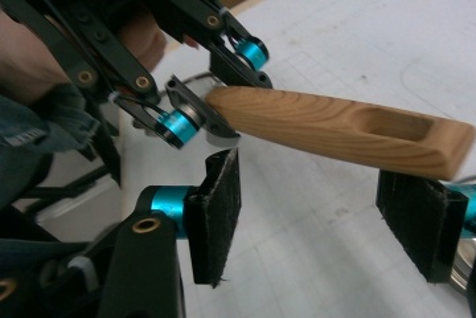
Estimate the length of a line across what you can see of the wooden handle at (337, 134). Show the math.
Real size ≈ 1.9 cm
Opposite edges: (333, 156), (344, 99)
Size in the image = √((344 − 333)² + (156 − 99)²) = 58 px
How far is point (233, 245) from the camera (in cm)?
20.8
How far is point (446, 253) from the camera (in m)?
0.073
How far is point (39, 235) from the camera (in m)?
0.393
